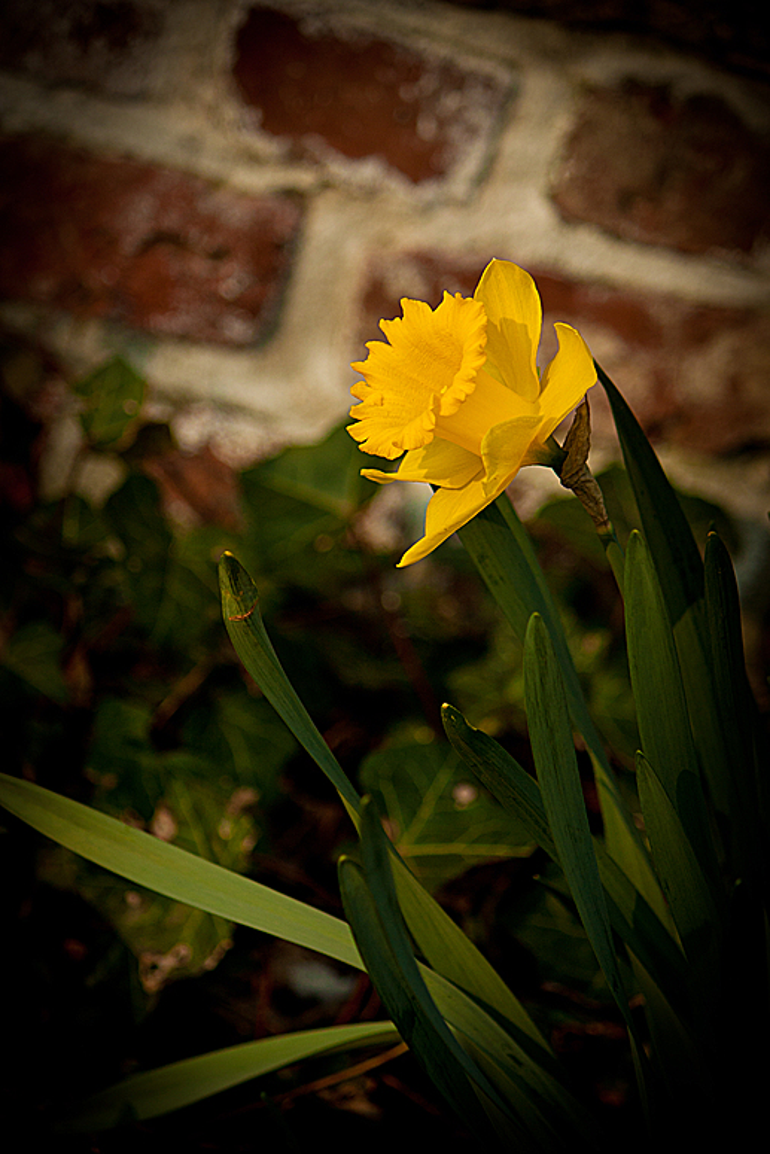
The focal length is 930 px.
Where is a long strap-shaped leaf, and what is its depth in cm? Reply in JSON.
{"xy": [306, 733], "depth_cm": 22.6}
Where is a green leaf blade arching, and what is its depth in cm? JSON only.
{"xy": [676, 588], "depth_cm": 26.9}
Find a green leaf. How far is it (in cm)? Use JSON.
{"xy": [574, 819], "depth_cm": 21.7}
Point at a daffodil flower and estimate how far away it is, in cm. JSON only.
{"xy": [465, 395], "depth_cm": 22.1}
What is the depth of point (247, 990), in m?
0.361
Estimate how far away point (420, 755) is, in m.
0.385
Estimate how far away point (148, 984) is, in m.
0.321
